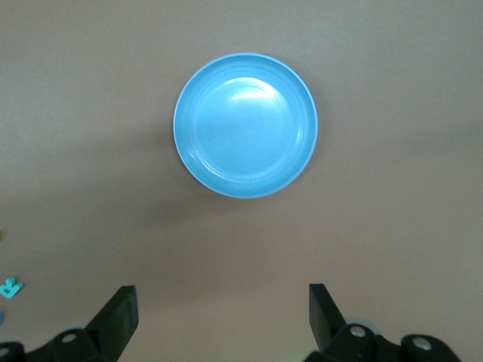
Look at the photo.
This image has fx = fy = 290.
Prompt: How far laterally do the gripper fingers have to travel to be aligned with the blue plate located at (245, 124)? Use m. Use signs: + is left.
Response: -0.017

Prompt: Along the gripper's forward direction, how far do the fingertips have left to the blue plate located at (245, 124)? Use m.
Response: 0.267

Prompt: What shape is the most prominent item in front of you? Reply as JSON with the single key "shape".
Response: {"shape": "round"}

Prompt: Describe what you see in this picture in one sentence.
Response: A shiny blue plate lies on a plain greyish-beige surface, with a small teal piece near the left edge and two dark gripper fingers at the bottom.

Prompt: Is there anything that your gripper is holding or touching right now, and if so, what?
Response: Nothing

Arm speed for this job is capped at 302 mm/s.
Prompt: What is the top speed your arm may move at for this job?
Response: 302 mm/s

